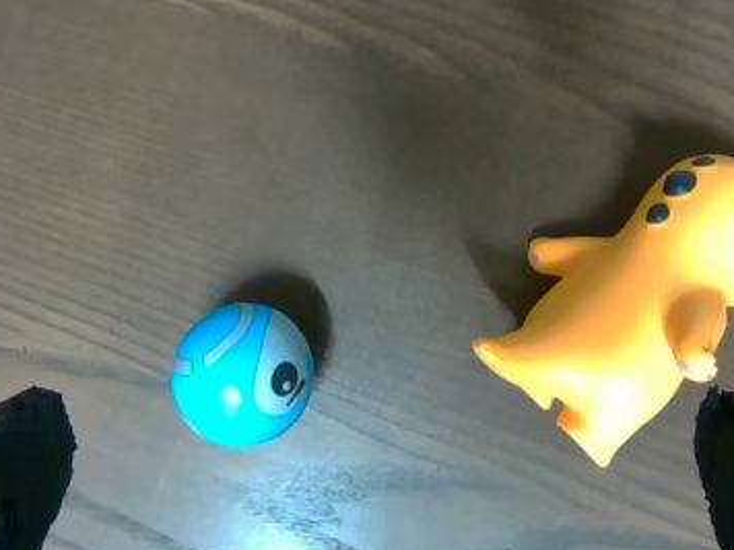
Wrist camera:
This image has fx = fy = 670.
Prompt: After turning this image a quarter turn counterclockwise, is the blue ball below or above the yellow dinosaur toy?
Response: below

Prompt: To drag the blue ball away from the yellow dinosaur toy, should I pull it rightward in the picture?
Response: no

